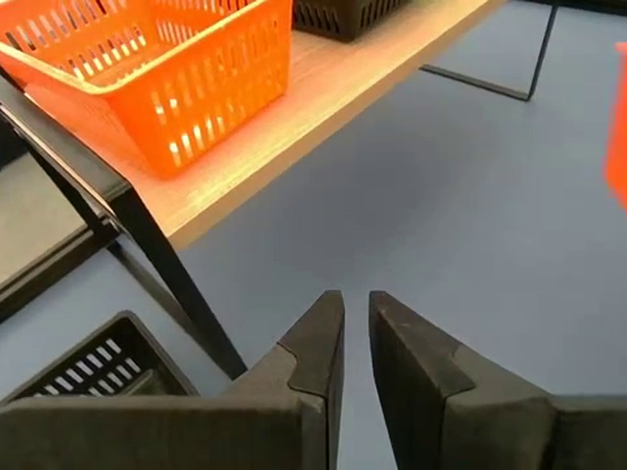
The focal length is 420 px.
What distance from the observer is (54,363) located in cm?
25.2

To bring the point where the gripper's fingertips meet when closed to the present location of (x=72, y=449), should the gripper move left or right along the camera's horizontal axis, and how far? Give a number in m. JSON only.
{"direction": "left", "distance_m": 0.031}

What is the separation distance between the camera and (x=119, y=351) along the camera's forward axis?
0.276 m

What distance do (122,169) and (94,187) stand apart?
0.058 meters

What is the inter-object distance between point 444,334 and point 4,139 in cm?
244.6

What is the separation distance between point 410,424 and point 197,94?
16.3 centimetres

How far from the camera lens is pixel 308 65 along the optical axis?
25.8 cm

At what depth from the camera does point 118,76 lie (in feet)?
0.916

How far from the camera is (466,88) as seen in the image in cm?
47.9

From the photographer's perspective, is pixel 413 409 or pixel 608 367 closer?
pixel 413 409

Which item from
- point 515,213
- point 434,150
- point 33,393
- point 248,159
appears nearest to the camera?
point 248,159

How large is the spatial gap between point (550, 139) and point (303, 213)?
24.9 centimetres

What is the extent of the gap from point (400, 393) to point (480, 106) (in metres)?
0.440

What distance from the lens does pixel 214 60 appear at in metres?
0.182

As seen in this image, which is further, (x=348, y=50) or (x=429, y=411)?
(x=348, y=50)

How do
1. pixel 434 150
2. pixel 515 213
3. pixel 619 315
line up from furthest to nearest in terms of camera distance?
pixel 434 150, pixel 515 213, pixel 619 315

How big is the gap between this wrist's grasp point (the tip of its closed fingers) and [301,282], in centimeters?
22.4

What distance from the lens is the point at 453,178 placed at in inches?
15.21

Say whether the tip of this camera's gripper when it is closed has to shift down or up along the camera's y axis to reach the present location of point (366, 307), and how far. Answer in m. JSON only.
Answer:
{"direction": "down", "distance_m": 0.033}

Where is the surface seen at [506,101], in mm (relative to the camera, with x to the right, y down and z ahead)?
(207, -144, 453)

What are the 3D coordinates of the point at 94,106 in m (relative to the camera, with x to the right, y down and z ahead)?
(-0.086, -0.051, 0.167)

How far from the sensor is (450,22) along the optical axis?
0.903ft

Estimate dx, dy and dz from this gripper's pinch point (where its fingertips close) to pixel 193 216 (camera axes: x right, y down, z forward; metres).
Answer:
(-0.063, -0.029, 0.078)

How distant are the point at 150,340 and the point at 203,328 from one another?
0.056m

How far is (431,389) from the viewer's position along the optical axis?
2.47 inches

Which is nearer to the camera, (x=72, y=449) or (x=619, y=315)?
(x=72, y=449)

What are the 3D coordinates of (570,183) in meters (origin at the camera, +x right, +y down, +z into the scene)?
(0.223, -0.045, 0.364)
